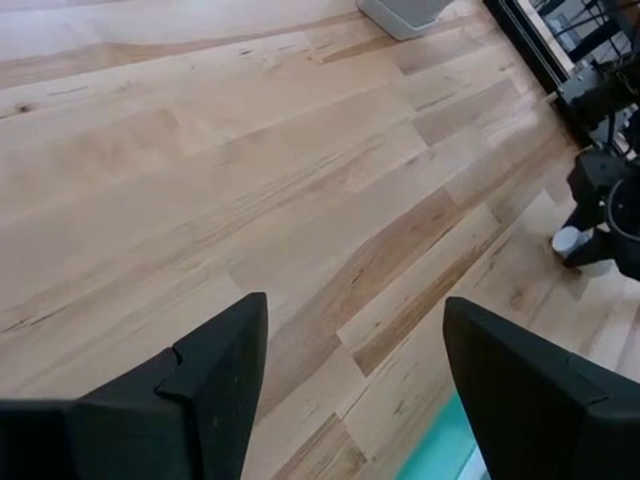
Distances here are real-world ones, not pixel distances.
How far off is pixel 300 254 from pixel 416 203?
0.525ft

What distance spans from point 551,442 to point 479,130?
0.57m

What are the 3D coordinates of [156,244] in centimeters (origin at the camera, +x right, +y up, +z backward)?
(-11.3, -0.3, -29.8)

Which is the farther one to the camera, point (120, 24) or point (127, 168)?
point (120, 24)

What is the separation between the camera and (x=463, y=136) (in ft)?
1.79

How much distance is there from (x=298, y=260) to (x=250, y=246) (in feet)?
0.14

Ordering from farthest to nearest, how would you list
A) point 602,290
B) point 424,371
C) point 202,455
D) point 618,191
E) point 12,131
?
point 602,290 > point 618,191 > point 424,371 > point 12,131 > point 202,455

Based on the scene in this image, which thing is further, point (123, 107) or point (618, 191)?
point (618, 191)

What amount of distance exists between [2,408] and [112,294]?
0.26 meters

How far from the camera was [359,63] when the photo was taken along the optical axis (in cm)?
49.2

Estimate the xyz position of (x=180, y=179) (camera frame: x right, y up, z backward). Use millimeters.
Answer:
(-105, 46, -326)

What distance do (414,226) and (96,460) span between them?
0.42 meters

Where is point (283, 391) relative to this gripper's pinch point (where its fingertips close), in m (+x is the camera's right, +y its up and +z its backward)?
(-0.037, -0.087, -0.196)

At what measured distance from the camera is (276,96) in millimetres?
408

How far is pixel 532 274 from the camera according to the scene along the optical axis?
1.682 feet

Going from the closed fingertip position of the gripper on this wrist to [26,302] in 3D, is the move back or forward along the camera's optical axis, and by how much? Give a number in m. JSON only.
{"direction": "forward", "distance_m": 0.137}

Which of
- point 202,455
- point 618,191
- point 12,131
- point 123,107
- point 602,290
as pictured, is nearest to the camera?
point 202,455

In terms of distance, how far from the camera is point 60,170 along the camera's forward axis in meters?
0.28

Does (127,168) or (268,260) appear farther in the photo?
(268,260)

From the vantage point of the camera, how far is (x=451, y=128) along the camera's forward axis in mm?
539

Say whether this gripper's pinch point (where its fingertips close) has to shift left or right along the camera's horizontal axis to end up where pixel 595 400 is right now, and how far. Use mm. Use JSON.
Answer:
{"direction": "right", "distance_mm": 27}

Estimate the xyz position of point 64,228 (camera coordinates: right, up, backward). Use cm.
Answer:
(-16.1, 0.7, -27.2)

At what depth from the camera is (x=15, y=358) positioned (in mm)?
235

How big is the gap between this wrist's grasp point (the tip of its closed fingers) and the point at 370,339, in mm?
260

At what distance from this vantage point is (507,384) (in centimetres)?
7.6

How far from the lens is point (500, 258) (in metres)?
0.49

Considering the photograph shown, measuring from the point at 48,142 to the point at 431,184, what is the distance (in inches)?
14.09
